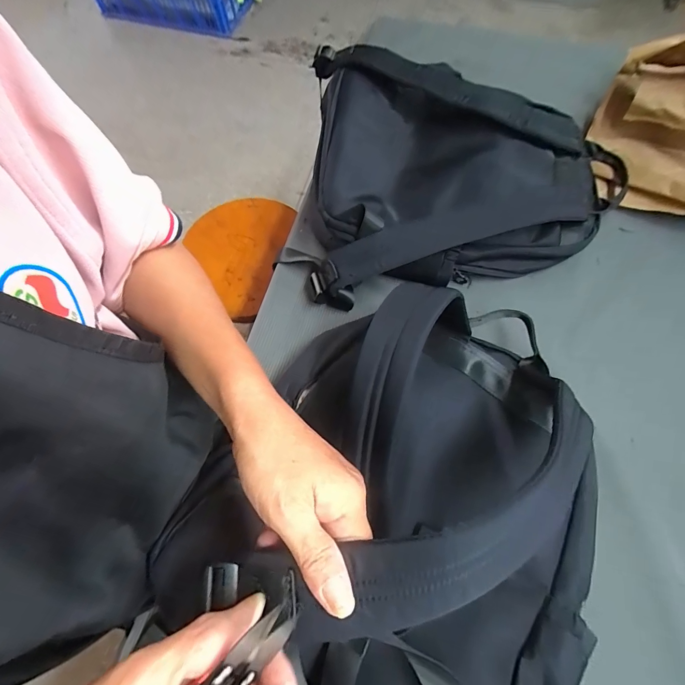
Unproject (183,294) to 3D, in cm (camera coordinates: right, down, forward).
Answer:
(-11.0, -3.3, 25.3)

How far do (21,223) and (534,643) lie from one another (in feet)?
1.341

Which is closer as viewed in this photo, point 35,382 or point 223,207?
point 35,382

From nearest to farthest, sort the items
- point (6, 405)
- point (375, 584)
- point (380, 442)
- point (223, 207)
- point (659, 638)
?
point (6, 405) → point (375, 584) → point (380, 442) → point (659, 638) → point (223, 207)

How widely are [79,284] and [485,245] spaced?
401mm

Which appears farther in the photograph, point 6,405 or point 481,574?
point 481,574

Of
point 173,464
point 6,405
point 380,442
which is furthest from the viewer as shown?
point 380,442

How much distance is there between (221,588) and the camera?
186mm

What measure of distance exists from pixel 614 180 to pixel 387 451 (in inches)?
19.89

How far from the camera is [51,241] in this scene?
0.583 feet

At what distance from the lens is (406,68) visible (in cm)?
50.8

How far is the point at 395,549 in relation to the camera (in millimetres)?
180

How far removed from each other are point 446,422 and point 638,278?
330 mm

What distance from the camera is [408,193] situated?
0.498m

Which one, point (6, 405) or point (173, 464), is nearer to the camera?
point (6, 405)

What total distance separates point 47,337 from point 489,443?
0.344 m

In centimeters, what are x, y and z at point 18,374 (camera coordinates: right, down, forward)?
(-13.2, 1.3, 14.9)

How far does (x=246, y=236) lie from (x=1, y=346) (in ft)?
2.195

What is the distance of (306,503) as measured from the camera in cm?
17.6

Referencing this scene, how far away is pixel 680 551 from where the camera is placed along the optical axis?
1.192ft

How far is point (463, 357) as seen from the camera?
14.28 inches

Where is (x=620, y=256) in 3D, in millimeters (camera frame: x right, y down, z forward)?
(357, -110, 467)

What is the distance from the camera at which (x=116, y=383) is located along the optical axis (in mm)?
181
